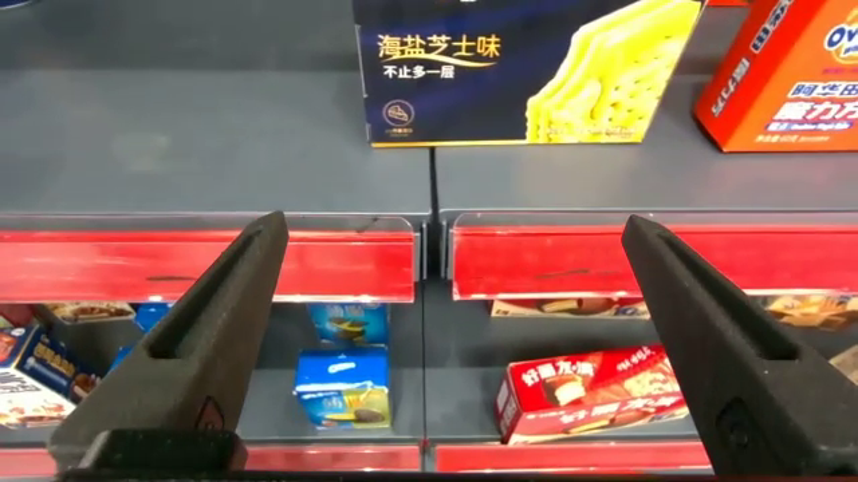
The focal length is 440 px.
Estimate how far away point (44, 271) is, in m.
0.223
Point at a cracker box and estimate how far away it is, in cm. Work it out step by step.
Position in the image: (489, 71)
Edge pixels: (362, 73), (670, 73)
Size in pixels = 670 - 362 = 308 px
Physical size ≈ 15.9 cm
Depth = focal length · physical size / size in pixels = 440 · 15.9 / 308 = 22.7 cm
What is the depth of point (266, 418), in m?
0.539
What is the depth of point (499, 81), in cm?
22.6
